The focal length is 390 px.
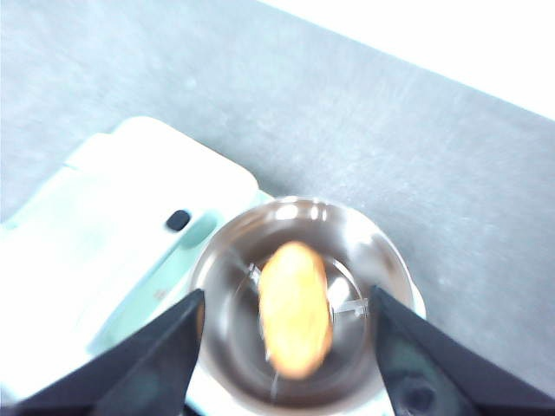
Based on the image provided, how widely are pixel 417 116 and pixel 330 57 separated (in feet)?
0.508

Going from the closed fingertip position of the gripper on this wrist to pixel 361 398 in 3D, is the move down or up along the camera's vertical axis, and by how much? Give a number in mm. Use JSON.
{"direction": "down", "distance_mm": 86}

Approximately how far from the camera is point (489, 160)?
0.481 metres

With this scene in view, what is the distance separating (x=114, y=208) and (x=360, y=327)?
238 mm

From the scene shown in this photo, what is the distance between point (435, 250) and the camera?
0.428 m

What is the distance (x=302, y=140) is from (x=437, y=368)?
44.2 cm

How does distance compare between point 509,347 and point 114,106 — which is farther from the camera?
point 114,106

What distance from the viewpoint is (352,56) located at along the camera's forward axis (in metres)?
0.568

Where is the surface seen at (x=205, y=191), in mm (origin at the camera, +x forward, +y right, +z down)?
(361, -73, -15)

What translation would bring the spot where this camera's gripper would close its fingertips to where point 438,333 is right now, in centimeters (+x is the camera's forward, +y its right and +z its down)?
(-3.3, 3.4, -0.1)

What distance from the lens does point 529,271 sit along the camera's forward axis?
0.415 m

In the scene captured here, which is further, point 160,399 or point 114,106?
point 114,106

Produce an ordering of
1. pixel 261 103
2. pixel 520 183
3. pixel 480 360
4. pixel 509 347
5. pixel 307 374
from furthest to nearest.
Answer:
pixel 261 103 > pixel 520 183 > pixel 509 347 > pixel 307 374 > pixel 480 360

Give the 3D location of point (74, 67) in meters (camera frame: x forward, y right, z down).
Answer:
(0.569, -0.305, -0.203)

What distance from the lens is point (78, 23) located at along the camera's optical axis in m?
0.613

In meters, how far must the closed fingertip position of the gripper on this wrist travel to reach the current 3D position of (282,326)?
0.145

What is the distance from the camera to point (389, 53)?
0.569 m

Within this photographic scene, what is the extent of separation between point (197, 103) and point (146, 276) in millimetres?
311

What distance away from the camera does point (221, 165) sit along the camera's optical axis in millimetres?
376

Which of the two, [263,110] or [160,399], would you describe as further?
[263,110]

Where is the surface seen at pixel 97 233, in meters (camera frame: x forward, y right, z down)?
(0.344, -0.164, 0.024)

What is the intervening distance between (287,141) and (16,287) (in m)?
0.324

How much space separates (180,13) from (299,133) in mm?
299

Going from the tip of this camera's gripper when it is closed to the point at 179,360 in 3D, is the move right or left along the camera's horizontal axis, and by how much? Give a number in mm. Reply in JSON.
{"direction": "left", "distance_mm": 28}

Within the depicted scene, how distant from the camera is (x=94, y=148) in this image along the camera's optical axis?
0.395 m

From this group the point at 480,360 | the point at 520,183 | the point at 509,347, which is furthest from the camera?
the point at 520,183

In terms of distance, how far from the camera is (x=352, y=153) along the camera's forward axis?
49.1 cm
